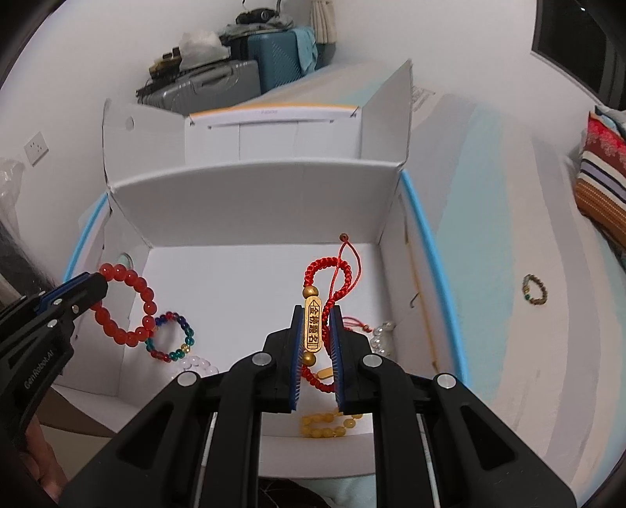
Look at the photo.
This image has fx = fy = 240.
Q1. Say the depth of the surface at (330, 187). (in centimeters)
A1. It's 23 centimeters away.

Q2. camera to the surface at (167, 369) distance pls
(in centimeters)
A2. Close to 20 centimeters.

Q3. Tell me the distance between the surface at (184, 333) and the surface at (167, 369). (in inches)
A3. Around 2 inches, point to point.

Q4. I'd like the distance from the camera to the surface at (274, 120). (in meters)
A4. That's 0.38 meters.

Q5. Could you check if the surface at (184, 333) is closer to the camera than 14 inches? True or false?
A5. true

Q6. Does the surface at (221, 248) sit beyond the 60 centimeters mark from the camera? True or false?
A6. false

